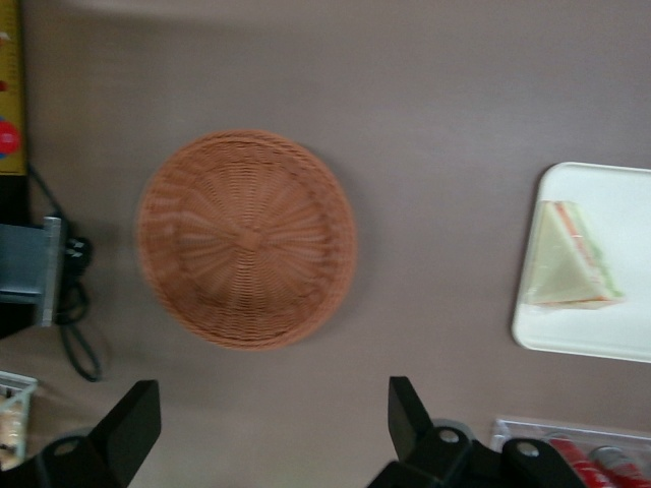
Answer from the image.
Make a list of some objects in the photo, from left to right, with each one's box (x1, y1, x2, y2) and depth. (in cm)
1. round wicker basket: [138, 130, 357, 350], 55.7 cm
2. clear plastic container: [490, 419, 651, 479], 59.1 cm
3. white tray: [513, 163, 651, 362], 52.7 cm
4. wrapped sandwich: [526, 201, 623, 309], 54.4 cm

